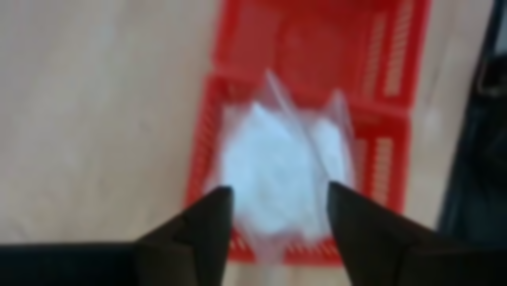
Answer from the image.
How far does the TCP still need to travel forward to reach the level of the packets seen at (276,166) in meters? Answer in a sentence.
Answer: The packets seen at (276,166) lie ahead of the gripper tips, along the gripper axis, by 0.047 m.
